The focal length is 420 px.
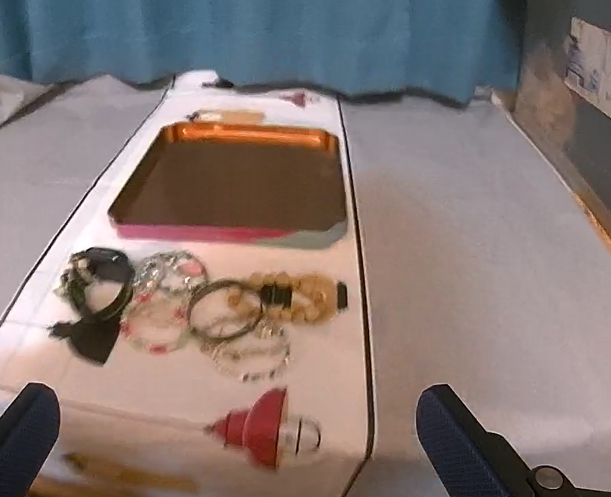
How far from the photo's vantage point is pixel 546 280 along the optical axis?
0.402 m

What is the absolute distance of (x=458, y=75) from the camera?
70.4cm

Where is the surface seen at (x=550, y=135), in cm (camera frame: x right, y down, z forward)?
(42.9, -19.3, 62.9)

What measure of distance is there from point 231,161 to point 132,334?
11.69 inches

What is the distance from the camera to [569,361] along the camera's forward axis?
326 millimetres

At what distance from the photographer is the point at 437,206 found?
19.40 inches

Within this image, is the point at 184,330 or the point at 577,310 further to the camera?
the point at 577,310

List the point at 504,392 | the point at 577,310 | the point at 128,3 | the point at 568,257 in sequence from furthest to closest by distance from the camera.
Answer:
the point at 128,3, the point at 568,257, the point at 577,310, the point at 504,392

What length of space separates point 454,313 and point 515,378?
0.083m

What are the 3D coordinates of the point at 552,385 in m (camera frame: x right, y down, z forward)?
(0.218, 0.112, 0.308)

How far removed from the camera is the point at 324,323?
347 mm

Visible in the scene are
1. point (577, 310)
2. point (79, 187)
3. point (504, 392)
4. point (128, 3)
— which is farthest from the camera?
point (128, 3)

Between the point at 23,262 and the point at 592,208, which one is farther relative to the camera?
the point at 592,208

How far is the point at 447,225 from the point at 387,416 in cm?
25.2

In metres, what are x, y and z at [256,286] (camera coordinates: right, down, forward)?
(-0.043, 0.033, 0.373)

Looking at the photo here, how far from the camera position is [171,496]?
0.330m

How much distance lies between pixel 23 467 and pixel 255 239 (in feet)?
1.121

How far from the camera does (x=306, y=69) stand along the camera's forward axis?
71.9 cm

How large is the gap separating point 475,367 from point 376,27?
0.550 metres

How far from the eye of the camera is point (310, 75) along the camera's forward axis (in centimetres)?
72.3

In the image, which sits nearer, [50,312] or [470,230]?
[50,312]

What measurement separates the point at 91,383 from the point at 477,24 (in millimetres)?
762

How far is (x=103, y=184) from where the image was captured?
49.5 cm
